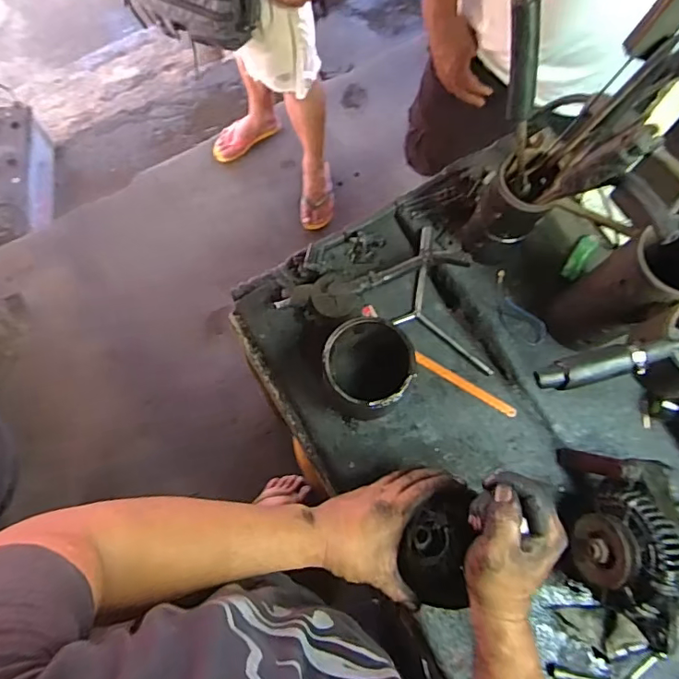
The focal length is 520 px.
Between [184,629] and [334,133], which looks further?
[334,133]

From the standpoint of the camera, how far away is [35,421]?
1.50m

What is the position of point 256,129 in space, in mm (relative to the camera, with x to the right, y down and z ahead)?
(-274, -689, 1714)

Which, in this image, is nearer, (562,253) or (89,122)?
(562,253)

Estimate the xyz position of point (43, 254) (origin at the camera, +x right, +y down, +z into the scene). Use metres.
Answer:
(-0.953, -0.275, 1.684)

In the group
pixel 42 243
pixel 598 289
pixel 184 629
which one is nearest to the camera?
pixel 184 629

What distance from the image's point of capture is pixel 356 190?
5.690ft

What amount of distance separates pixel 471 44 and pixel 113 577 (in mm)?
962

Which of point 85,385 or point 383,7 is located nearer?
point 85,385

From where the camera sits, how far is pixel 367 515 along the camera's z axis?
1.749 ft

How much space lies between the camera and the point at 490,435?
714 millimetres

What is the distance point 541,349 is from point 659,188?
0.26m

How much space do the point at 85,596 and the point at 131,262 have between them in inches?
59.56

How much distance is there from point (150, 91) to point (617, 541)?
2416 millimetres

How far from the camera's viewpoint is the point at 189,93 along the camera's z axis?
6.963 feet

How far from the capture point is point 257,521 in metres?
0.50

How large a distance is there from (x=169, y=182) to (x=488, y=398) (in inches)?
57.50

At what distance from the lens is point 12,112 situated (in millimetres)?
1875

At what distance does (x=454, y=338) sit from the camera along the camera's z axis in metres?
0.74

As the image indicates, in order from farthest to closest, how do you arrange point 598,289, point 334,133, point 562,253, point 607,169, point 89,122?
1. point 89,122
2. point 334,133
3. point 562,253
4. point 598,289
5. point 607,169

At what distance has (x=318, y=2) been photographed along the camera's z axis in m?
2.20

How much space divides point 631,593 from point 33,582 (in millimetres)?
567

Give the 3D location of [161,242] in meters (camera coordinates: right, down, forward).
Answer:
(-0.581, -0.318, 1.708)
